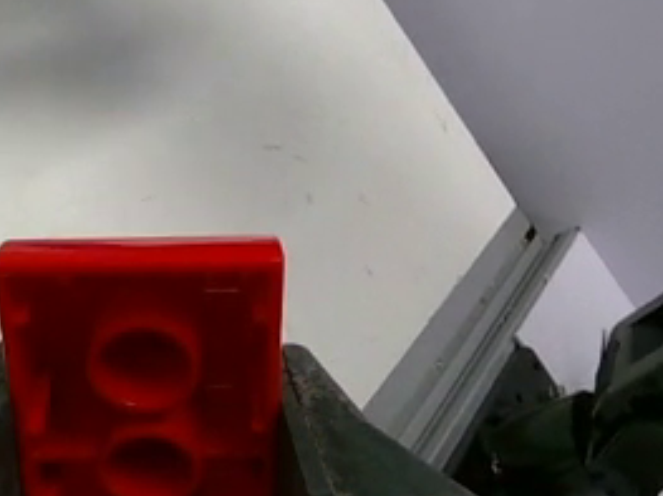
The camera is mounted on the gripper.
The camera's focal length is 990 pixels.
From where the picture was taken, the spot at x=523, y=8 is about 30.2 inches away.
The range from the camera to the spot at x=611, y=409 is 20.6 inches.
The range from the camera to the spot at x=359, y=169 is 24.8 inches.
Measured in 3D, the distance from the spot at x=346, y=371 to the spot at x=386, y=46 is 11.3 inches.
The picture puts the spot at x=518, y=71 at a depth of 31.0 inches.
